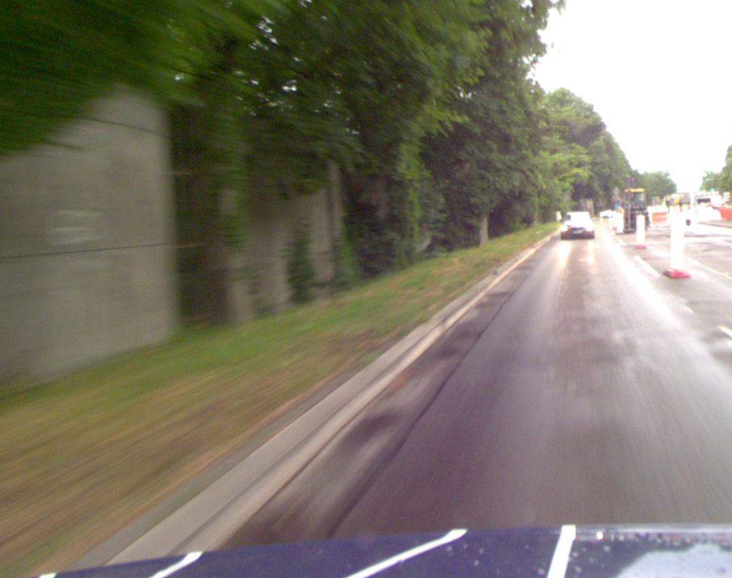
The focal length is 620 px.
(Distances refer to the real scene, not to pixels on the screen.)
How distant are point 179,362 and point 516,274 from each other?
9675 mm

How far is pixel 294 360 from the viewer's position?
7.32 m

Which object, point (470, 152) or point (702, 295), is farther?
point (470, 152)

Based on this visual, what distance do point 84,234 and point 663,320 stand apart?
23.7ft

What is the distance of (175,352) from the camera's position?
9.11 meters

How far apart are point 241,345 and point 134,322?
48.8 inches

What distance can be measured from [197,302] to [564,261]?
11175 mm

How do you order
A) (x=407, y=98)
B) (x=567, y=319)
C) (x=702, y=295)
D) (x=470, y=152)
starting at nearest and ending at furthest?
1. (x=567, y=319)
2. (x=702, y=295)
3. (x=407, y=98)
4. (x=470, y=152)

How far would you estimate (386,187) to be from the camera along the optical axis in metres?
19.4

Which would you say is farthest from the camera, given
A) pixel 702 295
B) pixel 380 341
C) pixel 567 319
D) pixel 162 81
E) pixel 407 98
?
pixel 407 98

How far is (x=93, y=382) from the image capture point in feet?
27.5

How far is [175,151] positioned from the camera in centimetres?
1078

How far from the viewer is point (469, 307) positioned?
10310 millimetres

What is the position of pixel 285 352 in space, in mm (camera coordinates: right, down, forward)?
(-760, 684, 7892)

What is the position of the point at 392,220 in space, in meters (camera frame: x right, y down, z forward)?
(0.99, -2.05, 19.40)

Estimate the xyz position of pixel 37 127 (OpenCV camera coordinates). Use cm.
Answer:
(-321, -176, 786)

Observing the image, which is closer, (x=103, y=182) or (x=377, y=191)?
(x=103, y=182)

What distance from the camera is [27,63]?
773 cm

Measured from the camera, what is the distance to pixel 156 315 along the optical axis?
31.8ft

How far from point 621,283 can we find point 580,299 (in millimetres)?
2115

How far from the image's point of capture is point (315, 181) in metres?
12.6

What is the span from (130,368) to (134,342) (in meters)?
1.28

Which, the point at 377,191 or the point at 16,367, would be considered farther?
the point at 377,191
